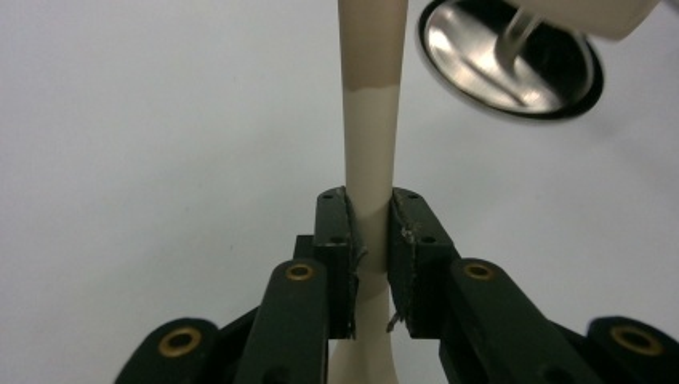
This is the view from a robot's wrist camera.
Which is further off, the surface at (61, 108) or the surface at (452, 338)?

The surface at (61, 108).

Which is further off, the beige turner @ (369, 96) or the surface at (23, 220)?

The surface at (23, 220).

Which is further off, the surface at (439, 76) or the surface at (534, 229)?

The surface at (439, 76).

Which is further off, the surface at (292, 148) or the surface at (34, 360)?

The surface at (292, 148).

Next, the distance between the surface at (534, 229) and the beige turner @ (369, 96). [inches]

6.5 in.

